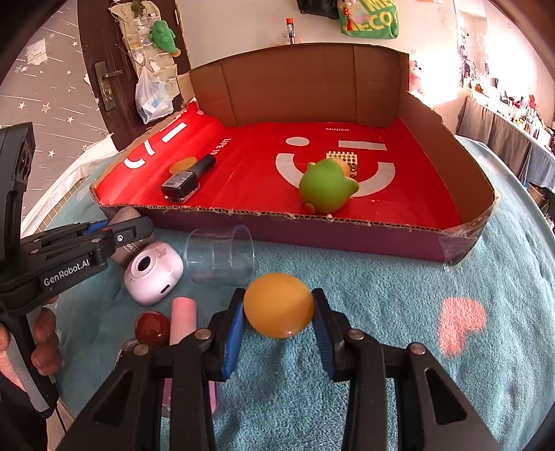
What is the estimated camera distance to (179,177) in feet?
0.680

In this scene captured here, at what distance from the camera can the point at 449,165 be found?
0.122 metres

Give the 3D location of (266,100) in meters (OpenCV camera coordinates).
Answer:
(-0.019, -0.233, 0.296)

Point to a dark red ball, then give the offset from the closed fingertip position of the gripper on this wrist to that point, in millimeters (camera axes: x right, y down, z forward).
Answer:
[152,328], offset (-78, 17, -23)

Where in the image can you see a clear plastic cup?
(220, 256)

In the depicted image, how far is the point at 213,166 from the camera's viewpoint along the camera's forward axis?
0.248m

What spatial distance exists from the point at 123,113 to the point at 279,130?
0.901 m

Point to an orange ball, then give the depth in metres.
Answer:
[278, 305], 0.105 metres

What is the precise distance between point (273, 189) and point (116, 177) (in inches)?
7.83

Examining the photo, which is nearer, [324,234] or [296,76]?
[324,234]

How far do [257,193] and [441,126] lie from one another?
186mm

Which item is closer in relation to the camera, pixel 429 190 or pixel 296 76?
pixel 429 190

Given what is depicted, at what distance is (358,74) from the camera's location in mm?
223

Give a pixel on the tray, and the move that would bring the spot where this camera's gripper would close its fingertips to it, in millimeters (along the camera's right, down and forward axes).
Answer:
[312,228], offset (19, -44, -7)

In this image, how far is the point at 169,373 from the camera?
0.205ft

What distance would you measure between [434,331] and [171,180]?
0.894 ft

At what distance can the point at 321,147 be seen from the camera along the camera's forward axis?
252 millimetres

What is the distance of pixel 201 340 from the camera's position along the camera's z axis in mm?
73

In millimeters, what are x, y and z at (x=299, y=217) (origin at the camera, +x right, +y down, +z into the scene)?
(11, -13, 112)

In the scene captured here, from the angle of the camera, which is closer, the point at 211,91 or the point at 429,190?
the point at 429,190

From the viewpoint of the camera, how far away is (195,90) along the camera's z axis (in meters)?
0.296

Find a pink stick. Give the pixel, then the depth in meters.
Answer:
[183,318], 0.115 meters
